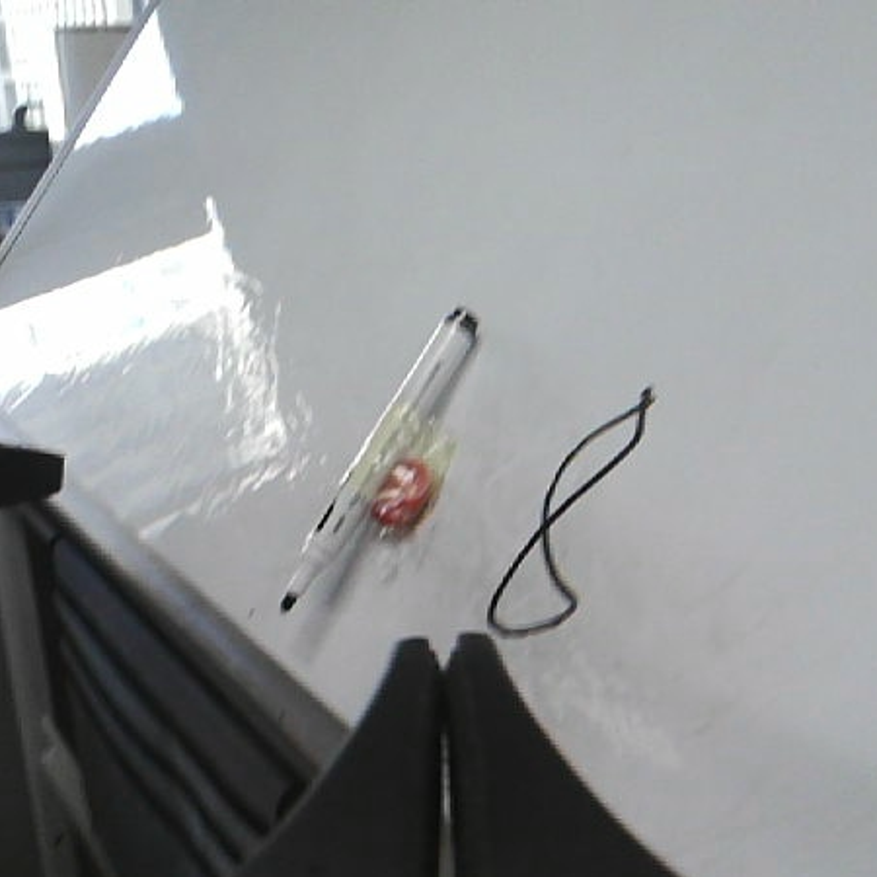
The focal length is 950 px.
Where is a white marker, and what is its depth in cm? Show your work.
Pixel: (455, 340)
Edge pixels: (283, 610), (471, 314)
Apparent size = √((471 − 283)² + (610 − 314)²) = 351 px
Actual size ≈ 14.6 cm
Depth = focal length × actual size / apparent size = 950 × 14.6 / 351 = 39.5 cm
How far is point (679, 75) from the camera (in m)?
0.384
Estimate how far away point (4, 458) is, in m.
0.481
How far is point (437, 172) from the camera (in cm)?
46.7
